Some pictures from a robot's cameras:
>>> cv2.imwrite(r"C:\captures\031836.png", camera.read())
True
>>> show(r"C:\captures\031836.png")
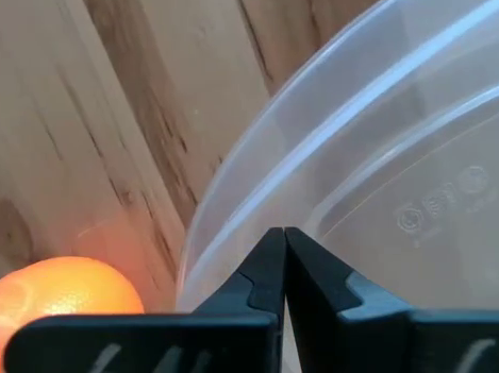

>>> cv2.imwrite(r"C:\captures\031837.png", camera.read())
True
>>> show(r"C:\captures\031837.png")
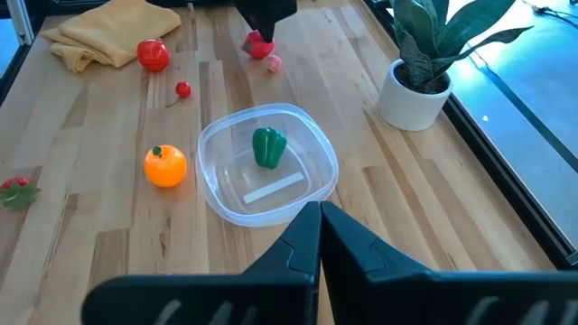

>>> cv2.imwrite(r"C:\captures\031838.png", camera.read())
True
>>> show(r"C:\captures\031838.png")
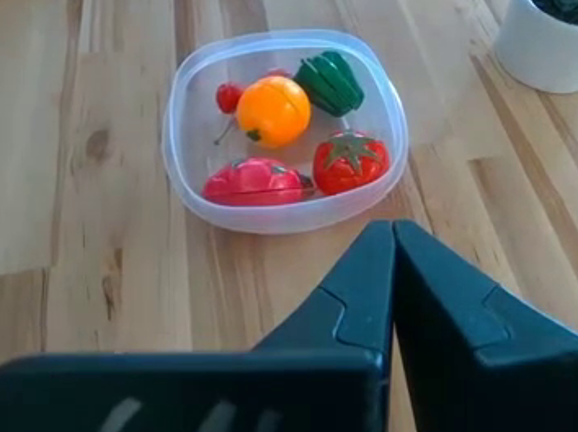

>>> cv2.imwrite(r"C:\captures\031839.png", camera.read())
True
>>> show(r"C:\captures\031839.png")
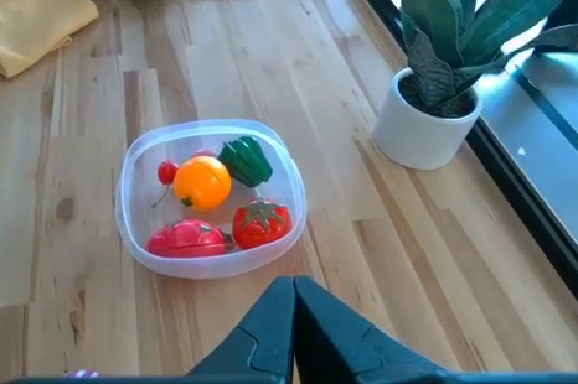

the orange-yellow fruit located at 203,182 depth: 397mm.
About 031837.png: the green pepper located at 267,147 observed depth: 399mm.
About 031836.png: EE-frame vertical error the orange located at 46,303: Down: 8mm.
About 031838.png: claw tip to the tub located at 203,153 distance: 343mm.
